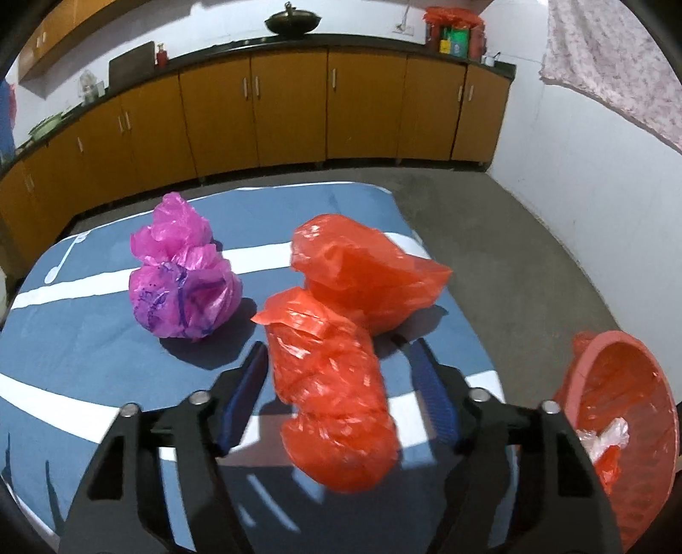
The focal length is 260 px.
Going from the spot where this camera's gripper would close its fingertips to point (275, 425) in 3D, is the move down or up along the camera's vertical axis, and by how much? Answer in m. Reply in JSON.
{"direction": "down", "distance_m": 0.038}

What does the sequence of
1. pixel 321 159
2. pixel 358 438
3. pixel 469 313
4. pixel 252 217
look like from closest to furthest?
pixel 358 438 → pixel 252 217 → pixel 469 313 → pixel 321 159

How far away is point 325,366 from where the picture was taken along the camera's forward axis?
95 millimetres

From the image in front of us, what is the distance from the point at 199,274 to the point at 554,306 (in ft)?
3.726

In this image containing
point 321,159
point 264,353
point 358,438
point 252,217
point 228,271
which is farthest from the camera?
point 321,159

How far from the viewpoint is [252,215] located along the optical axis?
0.779ft

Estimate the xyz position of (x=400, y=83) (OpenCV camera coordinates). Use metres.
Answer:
(0.310, -1.017, 1.078)

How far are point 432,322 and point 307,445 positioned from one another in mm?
111

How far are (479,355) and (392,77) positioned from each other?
1.421 m

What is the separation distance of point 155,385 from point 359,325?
130 millimetres

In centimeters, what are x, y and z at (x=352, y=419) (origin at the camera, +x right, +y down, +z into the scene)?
(0.4, 4.9, 8.1)

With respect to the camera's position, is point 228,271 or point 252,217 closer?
point 228,271

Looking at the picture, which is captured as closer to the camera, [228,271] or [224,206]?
[228,271]

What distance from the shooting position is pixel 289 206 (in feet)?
0.819

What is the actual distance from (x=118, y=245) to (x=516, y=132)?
6.110 ft

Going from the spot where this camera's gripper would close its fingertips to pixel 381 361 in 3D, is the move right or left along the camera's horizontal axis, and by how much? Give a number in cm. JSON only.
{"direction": "right", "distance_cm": 2.1}

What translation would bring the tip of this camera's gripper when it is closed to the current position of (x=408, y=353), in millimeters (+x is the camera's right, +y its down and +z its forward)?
(37, 7, 14)

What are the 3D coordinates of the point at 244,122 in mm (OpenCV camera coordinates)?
(-498, -794, 1105)

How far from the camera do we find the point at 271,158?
4.260 ft

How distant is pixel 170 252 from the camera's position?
134 mm

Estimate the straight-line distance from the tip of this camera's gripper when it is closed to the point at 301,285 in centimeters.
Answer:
6.5

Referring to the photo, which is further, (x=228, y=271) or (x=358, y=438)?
(x=228, y=271)

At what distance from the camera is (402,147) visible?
4.521ft

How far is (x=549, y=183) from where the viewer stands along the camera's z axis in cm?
105.1

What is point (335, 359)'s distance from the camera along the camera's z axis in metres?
0.097

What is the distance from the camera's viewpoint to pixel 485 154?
4.766ft

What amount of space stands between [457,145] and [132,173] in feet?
6.537
